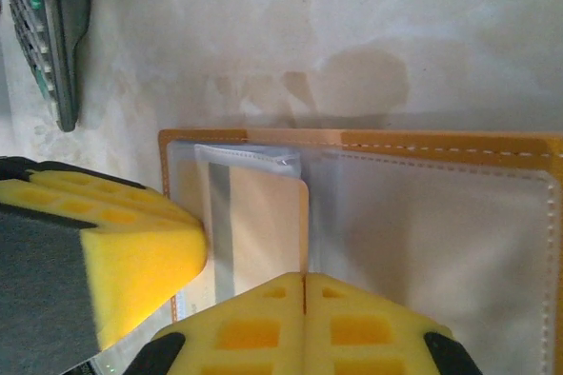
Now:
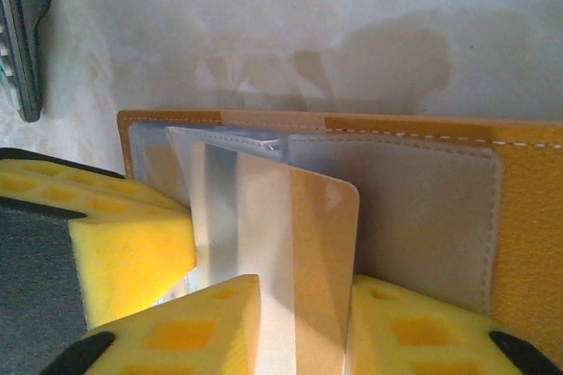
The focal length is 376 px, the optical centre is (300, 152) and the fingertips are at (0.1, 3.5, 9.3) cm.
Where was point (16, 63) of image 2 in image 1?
[57, 79]
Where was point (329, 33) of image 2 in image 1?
[312, 57]
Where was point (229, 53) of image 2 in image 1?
[233, 73]
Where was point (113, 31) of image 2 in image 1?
[139, 52]
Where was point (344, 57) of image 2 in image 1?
[324, 77]
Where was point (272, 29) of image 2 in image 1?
[268, 52]
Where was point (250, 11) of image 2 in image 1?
[250, 37]
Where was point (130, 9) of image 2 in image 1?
[154, 33]
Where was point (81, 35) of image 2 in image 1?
[113, 55]
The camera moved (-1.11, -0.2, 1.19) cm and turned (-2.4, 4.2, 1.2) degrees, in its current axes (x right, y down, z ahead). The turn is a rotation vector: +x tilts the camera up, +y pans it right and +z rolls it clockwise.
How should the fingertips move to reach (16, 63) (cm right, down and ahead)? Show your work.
In image 1: (57, 79)
Lens distortion: small
Without the rotation = (57, 79) rotated by (2.4, -4.2, -1.2) degrees = (12, 64)
Shift in x = 12 - 16 = -4 px, too small to triangulate
Depth ~ 19.8 cm
Right of the camera ~ -15.2 cm
Down from the camera ~ -4.8 cm
Offset = (right, down, depth) - fingertips = (-15.2, -4.8, 19.8) - (0.1, 3.5, 9.3) = (-15.3, -8.3, 10.5) cm
Between the fingers? no
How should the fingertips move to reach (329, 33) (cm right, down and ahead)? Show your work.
In image 1: (312, 57)
Lens distortion: small
Without the rotation = (312, 57) rotated by (2.4, -4.2, -1.2) degrees = (282, 40)
Shift in x = 282 - 329 = -47 px
Pixels from centre = 282 - 300 = -18 px
Depth = (focal length * move right - pixels from centre * move ahead) / shift = (376 * (-1.11) - (-18) * 1.19) / (-47) = (-417.36 - (-21.42)) / (-47) = -395.94 / (-47) = 8.4 cm
Right of the camera = (x - centre x) * depth / focal length = (329 - 300) * 8.4 / 376 = 0.6 cm
Down from the camera = (y - centre y) * depth / focal length = (33 - 152) * 8.4 / 376 = -2.7 cm
Offset = (right, down, depth) - fingertips = (0.6, -2.7, 8.4) - (0.1, 3.5, 9.3) = (0.5, -6.2, -0.9) cm
Between the fingers? no
